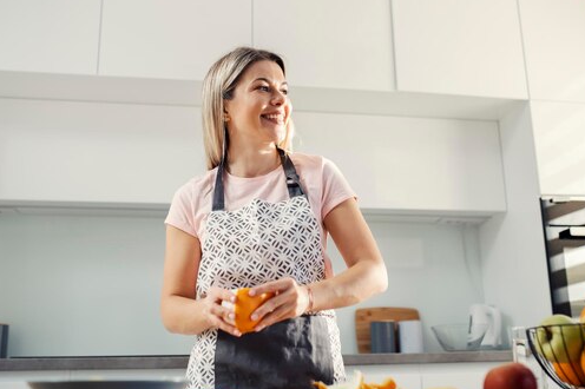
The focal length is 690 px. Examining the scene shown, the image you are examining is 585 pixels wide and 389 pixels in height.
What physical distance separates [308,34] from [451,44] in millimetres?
619

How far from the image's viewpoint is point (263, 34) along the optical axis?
9.26 feet

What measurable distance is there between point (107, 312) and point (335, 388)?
2137 mm

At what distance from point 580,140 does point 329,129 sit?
3.50 feet

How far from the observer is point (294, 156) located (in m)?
1.70

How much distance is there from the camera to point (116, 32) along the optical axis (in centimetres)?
272

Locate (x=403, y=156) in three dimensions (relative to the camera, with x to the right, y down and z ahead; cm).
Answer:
(49, -17, 299)

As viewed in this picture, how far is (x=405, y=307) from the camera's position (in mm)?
3071

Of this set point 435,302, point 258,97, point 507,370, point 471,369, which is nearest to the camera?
point 507,370

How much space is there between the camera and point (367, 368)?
2.46 metres

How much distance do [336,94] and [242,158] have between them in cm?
123

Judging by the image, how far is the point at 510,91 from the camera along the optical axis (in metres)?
2.91

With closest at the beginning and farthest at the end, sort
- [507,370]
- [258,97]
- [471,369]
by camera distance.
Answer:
[507,370] → [258,97] → [471,369]

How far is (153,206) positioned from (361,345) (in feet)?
3.44

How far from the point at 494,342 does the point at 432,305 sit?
0.37 metres

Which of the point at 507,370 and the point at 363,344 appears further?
the point at 363,344

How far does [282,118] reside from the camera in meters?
1.69

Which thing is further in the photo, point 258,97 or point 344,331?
point 344,331

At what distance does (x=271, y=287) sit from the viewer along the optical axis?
1143mm

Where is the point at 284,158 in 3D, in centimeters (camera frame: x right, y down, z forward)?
(-2, -9, 166)

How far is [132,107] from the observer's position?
2.85 metres

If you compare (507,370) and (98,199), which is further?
(98,199)

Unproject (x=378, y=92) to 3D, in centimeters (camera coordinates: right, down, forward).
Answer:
(35, -42, 282)
